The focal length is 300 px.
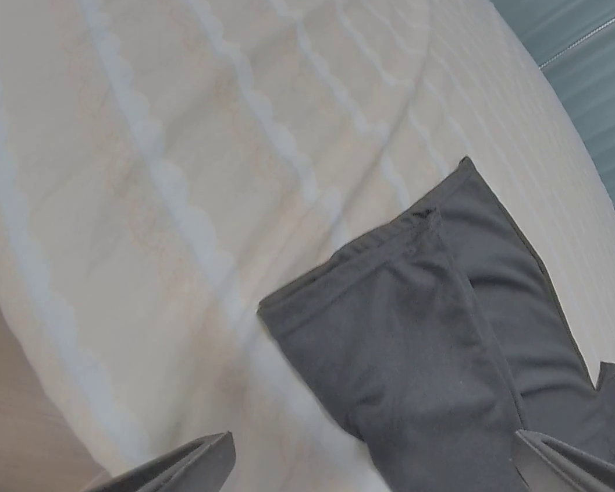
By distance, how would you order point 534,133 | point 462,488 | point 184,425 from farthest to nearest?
point 534,133, point 462,488, point 184,425

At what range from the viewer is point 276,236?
168mm

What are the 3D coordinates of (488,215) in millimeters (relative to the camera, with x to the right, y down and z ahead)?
(175, -35, 264)

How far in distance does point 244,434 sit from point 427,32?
0.485 metres

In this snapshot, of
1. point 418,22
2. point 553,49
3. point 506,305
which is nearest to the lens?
point 506,305

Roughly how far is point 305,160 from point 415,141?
0.395 feet

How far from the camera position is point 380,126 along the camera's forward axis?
23.9cm

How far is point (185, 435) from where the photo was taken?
0.115 meters

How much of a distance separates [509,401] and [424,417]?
0.326 feet

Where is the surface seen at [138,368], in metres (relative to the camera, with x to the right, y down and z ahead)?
(-0.076, 0.050, 0.120)

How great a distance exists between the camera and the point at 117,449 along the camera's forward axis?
104mm

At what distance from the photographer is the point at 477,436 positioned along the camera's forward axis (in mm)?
169

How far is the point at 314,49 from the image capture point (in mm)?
243

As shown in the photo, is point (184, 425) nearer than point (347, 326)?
Yes

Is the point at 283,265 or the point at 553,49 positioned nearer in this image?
the point at 283,265

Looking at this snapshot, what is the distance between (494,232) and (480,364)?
13.6 centimetres

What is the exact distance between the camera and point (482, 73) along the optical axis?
428 mm

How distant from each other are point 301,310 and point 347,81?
199 mm

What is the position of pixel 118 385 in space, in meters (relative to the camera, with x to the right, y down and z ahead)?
(-0.084, 0.056, 0.114)

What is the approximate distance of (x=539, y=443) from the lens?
2.27 inches

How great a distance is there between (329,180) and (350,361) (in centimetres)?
11.4

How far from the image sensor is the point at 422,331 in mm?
181
